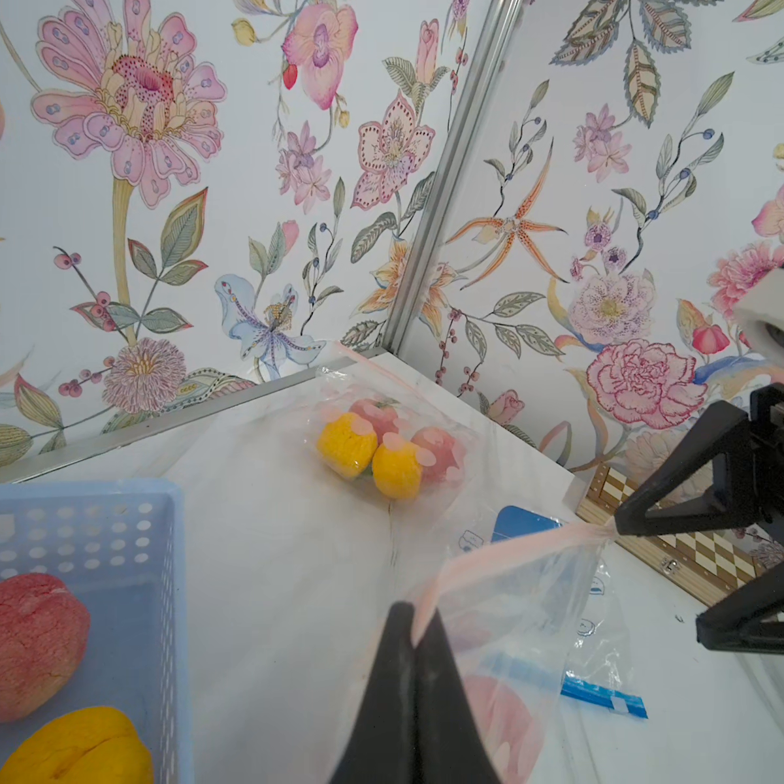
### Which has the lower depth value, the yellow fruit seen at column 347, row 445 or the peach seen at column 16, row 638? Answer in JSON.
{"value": "peach"}

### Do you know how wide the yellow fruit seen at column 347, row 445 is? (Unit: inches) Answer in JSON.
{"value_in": 2.4}

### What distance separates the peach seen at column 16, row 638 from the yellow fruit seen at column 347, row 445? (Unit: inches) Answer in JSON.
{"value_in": 10.9}

